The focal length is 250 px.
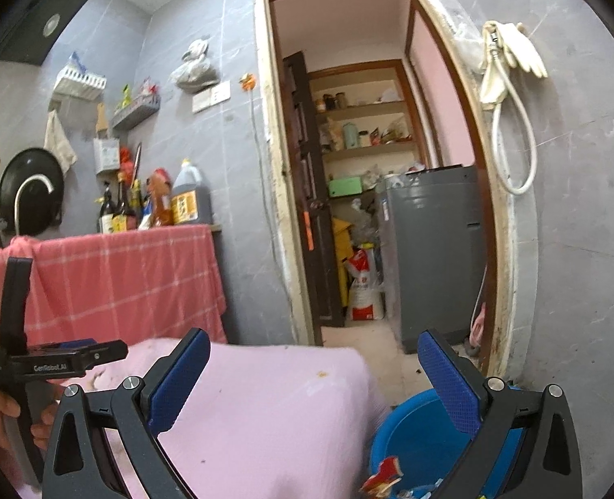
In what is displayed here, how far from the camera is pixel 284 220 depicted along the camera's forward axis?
784 millimetres

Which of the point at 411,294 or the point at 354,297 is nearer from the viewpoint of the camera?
the point at 411,294

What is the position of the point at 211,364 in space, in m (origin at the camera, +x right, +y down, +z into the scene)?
(-0.150, 0.178, 0.340)

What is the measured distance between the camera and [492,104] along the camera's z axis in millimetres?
465

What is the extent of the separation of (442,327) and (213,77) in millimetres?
1478

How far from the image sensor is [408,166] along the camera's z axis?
6.137 ft

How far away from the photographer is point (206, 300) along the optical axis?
0.69 metres

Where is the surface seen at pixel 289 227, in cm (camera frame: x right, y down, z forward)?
(-5.5, -6.8, 78.3)

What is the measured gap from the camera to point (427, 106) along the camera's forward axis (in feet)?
5.02

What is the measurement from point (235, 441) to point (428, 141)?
2.07m

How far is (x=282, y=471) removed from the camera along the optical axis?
0.14 meters

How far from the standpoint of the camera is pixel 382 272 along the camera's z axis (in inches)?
64.51

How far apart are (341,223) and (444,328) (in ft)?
3.10

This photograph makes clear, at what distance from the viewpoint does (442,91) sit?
1.16m

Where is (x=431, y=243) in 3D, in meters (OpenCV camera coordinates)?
(0.550, -0.030, 1.008)

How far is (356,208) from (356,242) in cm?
23.8

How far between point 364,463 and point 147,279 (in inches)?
21.67

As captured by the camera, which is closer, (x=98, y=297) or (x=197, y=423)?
(x=197, y=423)

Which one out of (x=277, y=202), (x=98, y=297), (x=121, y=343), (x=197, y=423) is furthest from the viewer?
(x=277, y=202)

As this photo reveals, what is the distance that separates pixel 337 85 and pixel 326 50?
379 mm

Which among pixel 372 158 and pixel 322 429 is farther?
pixel 372 158

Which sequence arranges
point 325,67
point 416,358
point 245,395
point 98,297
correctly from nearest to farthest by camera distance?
point 245,395 < point 98,297 < point 416,358 < point 325,67

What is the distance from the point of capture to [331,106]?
6.305ft
